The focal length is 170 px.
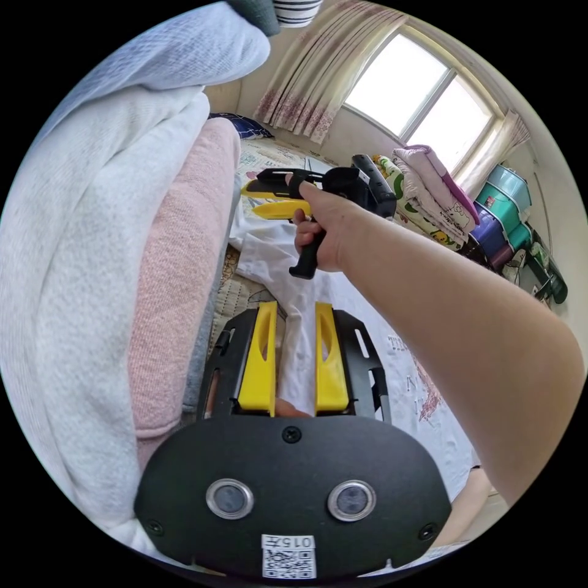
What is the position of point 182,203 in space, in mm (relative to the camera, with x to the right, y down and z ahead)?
(-64, -54, 75)

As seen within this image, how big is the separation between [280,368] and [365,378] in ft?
0.41

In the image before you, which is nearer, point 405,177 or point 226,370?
point 226,370

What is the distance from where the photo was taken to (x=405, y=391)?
0.20m

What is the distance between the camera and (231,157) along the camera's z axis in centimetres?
14.2

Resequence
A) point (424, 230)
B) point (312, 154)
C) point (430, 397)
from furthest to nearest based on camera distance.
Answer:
point (312, 154) > point (424, 230) > point (430, 397)

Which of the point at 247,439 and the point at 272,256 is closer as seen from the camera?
the point at 247,439

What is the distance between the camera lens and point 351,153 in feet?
3.85

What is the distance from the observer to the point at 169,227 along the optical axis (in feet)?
0.22

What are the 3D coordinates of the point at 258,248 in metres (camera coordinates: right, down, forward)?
(-0.055, -0.077, 0.248)

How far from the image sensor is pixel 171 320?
65mm

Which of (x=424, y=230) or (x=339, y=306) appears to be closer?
(x=339, y=306)

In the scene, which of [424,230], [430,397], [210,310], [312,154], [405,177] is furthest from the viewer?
[312,154]

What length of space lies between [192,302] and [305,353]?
144mm

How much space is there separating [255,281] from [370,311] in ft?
0.60

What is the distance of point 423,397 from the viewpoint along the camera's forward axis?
20.4cm

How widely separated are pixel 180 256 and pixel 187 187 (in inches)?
2.03

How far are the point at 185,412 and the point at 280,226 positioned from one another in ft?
1.05

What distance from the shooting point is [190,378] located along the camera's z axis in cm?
9.9

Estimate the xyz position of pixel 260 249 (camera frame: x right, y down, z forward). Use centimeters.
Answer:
(-5.3, -7.5, 24.8)

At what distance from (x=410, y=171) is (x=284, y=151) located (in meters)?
0.81

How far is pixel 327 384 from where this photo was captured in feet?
0.22

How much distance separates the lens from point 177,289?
69mm
